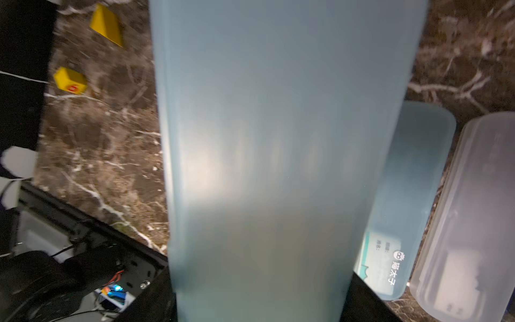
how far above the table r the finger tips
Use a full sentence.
To bring its tips level with the table, the hand must descend 170 mm.

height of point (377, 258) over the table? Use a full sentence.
Relative to the table, the height of point (377, 258) is 16 mm.

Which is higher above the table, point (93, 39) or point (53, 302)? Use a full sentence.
The one that's higher is point (53, 302).

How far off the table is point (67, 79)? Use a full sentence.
Relative to the table, the height of point (67, 79) is 28 mm.

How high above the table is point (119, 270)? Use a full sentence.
Measured up from the table, point (119, 270) is at 16 mm.

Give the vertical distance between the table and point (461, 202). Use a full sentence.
Measured up from the table, point (461, 202) is at 16 mm.

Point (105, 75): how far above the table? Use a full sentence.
Point (105, 75) is 0 mm above the table.

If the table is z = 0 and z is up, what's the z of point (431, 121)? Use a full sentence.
Relative to the table, the height of point (431, 121) is 16 mm.

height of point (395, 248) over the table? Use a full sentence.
Relative to the table, the height of point (395, 248) is 15 mm.

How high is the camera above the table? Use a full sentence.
The camera is 261 mm above the table.

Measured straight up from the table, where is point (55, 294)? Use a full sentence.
Relative to the table, the height of point (55, 294) is 110 mm.

